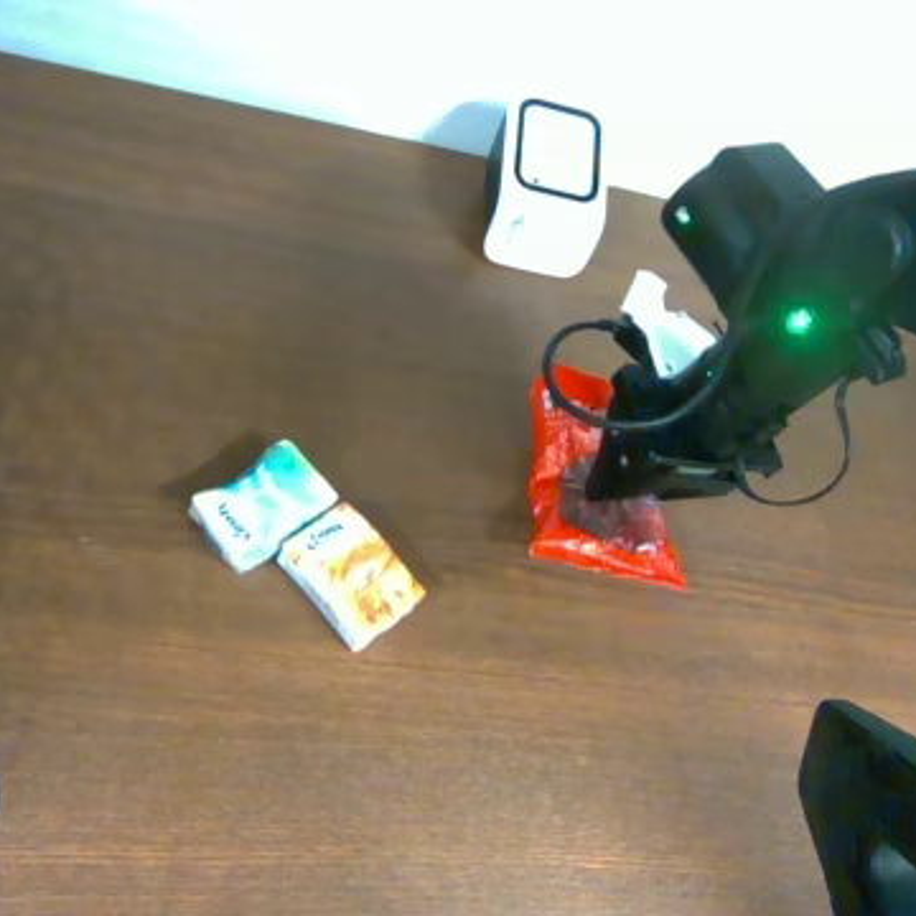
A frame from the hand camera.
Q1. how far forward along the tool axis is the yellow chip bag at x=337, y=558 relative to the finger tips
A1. 33.9 centimeters.

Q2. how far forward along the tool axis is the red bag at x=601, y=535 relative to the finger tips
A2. 37.8 centimeters.

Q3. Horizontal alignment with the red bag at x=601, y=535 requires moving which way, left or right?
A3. Right.

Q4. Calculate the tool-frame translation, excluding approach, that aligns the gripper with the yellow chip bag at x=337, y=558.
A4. Left: 4.0 centimeters / down: 19.3 centimeters.

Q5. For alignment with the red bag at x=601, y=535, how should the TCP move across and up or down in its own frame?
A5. Right: 12.4 centimeters / down: 20.1 centimeters.

